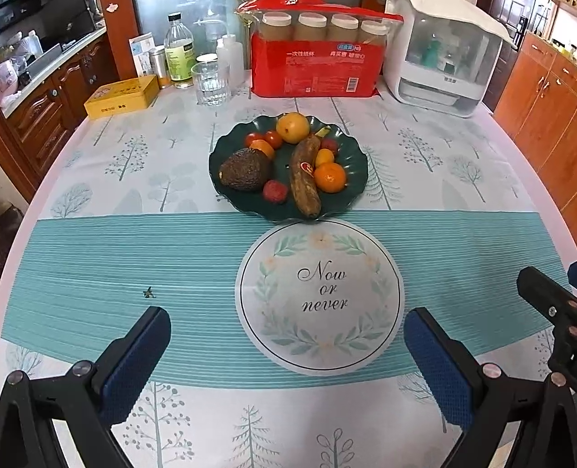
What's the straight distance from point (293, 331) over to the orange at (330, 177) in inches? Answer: 8.2
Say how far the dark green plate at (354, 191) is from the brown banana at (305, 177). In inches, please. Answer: 2.9
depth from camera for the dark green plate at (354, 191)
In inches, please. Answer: 15.1
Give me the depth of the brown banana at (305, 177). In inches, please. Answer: 14.4
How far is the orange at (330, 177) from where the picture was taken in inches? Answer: 14.8
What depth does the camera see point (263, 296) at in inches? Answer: 12.3
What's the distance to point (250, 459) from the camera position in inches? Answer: 8.2
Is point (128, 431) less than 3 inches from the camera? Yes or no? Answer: no
